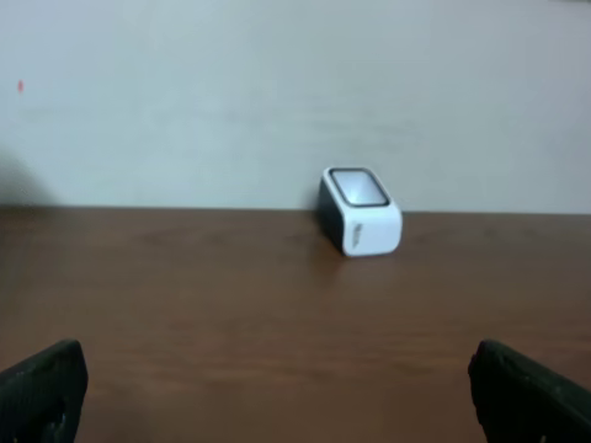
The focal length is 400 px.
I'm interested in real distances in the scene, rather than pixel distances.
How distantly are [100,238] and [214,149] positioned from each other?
0.195 m

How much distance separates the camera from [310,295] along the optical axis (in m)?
0.443

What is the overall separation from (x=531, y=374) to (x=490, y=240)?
625mm

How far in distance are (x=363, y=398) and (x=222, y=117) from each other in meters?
0.396

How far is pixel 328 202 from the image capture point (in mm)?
551

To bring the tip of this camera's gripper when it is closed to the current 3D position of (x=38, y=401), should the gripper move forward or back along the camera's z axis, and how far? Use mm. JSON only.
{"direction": "back", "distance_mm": 18}

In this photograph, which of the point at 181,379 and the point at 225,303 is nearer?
the point at 181,379

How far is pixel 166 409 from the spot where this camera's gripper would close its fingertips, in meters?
0.236

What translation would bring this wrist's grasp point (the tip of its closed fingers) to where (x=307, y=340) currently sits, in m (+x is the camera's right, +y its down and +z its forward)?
(0.017, 0.078, 0.282)

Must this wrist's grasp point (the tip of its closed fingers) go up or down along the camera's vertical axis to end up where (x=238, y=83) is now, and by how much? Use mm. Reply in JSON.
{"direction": "up", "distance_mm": 220}

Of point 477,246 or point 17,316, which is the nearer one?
point 17,316

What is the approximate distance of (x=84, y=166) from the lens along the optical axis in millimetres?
528

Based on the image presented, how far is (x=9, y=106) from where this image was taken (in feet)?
1.558

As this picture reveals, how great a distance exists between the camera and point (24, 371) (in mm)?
74

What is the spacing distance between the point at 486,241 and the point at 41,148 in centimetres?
65.8

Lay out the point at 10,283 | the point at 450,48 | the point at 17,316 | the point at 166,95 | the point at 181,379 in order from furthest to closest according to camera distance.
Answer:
the point at 450,48 → the point at 166,95 → the point at 10,283 → the point at 17,316 → the point at 181,379

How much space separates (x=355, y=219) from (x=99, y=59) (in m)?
0.375

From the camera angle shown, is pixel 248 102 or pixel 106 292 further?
pixel 248 102

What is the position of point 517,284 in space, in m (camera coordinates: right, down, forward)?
(0.286, 0.082, 0.529)

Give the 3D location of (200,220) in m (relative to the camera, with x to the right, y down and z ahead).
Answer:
(-0.136, -0.001, 0.564)

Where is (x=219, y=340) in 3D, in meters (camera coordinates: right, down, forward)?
(-0.069, 0.108, 0.360)

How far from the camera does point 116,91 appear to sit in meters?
0.500

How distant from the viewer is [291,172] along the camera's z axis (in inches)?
24.06

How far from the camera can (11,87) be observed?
466mm

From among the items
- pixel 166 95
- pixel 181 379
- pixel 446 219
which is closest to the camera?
pixel 181 379

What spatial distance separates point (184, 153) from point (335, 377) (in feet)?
1.205

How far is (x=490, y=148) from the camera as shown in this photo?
26.90 inches
